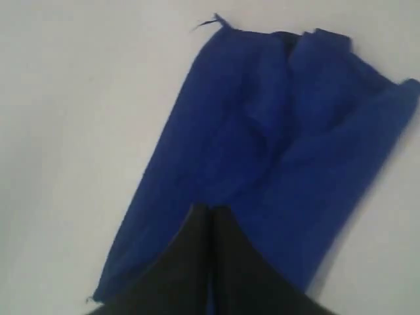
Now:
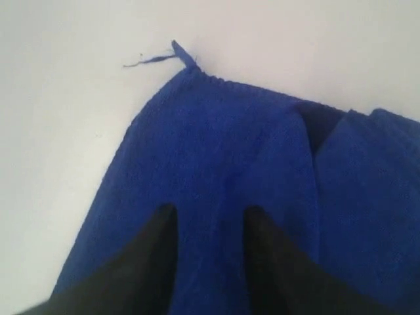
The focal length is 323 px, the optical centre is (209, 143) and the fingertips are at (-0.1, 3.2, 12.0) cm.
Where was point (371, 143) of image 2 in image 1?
[314, 45]
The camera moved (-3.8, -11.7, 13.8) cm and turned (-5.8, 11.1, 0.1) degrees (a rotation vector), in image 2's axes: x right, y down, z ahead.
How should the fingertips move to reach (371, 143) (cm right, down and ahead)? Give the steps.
Match in image 1: (314, 45)
Lens distortion: small
With the camera's turn undone = (314, 45) rotated by (5.8, -11.1, -0.1) degrees = (250, 13)
Shift in y = 13 − 143 = -130 px
Pixels from centre = 13 − 143 = -130 px
Depth = (focal length × move down − pixels from centre × move ahead) / shift = (323 × (-11.7) − (-130) × 13.8) / (-130) = (-3779.1 − (-1794)) / (-130) = -1985.1 / (-130) = 15.3 cm
Right of the camera = (x − centre x) × depth / focal length = (371 − 209) × 15.3 / 323 = 7.7 cm
Down from the camera = (y − centre y) × depth / focal length = (143 − 143) × 15.3 / 323 = 0.0 cm
From the fingertips = (right, down, depth) − fingertips = (7.7, 0.0, 15.3) − (-0.1, 3.2, 12.0) = (7.8, -3.2, 3.3) cm
Is that point where the fingertips would close? no
